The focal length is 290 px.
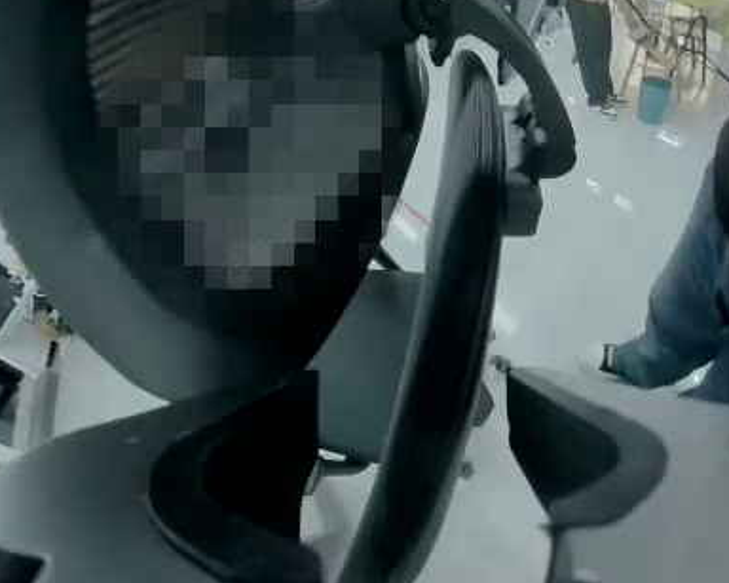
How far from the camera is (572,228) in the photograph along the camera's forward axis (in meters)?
1.146

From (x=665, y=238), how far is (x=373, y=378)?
1.433 m

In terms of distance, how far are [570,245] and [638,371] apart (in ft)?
2.202

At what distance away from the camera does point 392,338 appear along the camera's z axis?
0.749 metres

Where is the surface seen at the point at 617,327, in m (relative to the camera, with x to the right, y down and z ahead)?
(0.975, 0.188, 0.888)

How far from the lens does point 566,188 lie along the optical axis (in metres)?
1.252

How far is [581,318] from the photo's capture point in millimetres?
976

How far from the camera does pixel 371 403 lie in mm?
688

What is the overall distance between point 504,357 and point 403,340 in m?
0.570

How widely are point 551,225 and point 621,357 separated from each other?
0.734 metres

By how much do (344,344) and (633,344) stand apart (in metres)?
0.912

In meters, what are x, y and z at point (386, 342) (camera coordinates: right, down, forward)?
(0.055, 0.133, 0.748)

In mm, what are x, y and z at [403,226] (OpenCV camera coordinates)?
(221, -370, 1614)

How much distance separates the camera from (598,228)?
1085 millimetres

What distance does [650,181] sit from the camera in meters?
1.022

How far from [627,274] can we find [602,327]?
28.9 cm

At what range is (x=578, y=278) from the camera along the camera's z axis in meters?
1.046

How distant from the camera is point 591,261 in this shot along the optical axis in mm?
1045
